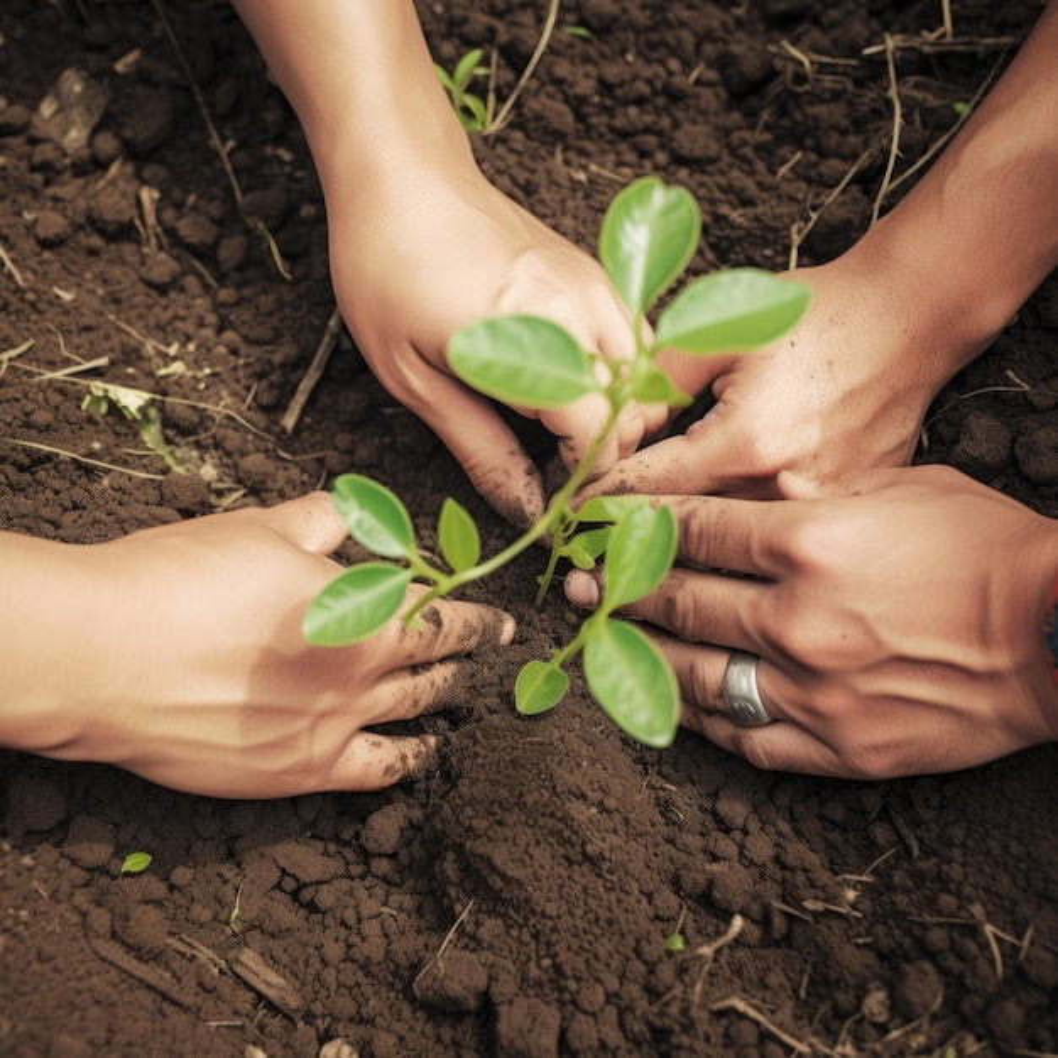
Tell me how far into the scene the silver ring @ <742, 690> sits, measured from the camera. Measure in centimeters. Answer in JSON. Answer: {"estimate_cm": 49.8}
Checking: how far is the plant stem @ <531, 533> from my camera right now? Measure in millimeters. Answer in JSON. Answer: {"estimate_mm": 418}
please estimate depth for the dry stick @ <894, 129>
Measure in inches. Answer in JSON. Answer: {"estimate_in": 23.5}
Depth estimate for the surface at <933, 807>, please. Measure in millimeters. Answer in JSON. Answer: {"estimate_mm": 497}
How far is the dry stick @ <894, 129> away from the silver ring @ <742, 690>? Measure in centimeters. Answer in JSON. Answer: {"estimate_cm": 23.5}
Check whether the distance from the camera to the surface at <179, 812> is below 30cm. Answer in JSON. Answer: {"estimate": false}
